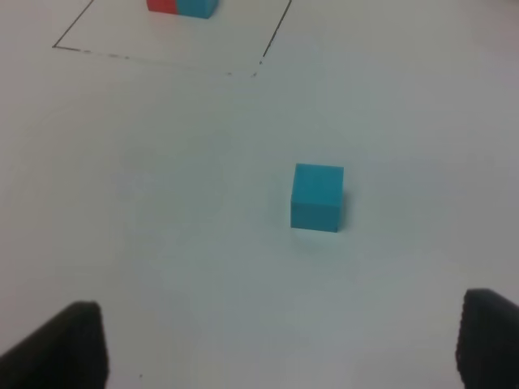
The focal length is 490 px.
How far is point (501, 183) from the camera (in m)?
0.446
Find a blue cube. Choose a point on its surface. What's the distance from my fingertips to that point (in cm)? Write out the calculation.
Where the fingertips would meet: at (271, 318), depth ≈ 12.0 cm
Blue cube: at (316, 204), depth ≈ 39.3 cm
Forward = object depth − fingertip depth = 39.3 − 12.0 = 27.3 cm
Right of the fingertips ≈ 4.2 cm
Down from the fingertips ≈ -2.2 cm
Total distance = √(forward² + right² + down²) = √(27.3² + 4.2² + (-2.2)²) = 27.7 cm
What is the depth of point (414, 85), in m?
0.535
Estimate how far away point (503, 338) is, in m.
0.099
